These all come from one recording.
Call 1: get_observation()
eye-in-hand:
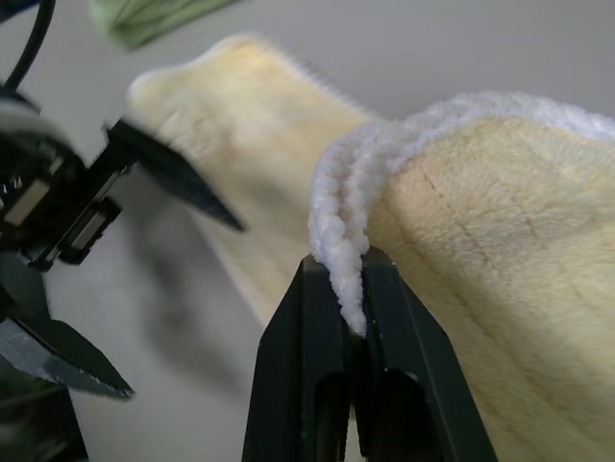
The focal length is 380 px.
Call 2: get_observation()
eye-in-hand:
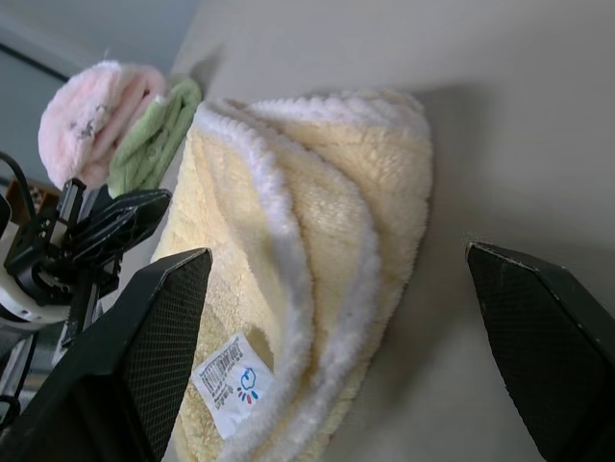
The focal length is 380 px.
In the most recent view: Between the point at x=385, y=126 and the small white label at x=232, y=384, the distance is 10.4 centimeters.
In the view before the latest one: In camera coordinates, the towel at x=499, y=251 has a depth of 9.9 centimeters.
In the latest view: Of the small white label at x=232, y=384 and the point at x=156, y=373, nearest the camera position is the point at x=156, y=373.
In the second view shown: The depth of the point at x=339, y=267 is 10.1 centimeters.
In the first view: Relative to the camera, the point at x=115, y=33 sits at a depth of 35.8 centimeters.
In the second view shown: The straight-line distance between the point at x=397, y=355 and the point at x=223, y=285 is 8.0 centimeters.
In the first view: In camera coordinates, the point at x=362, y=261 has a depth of 7.5 centimeters.
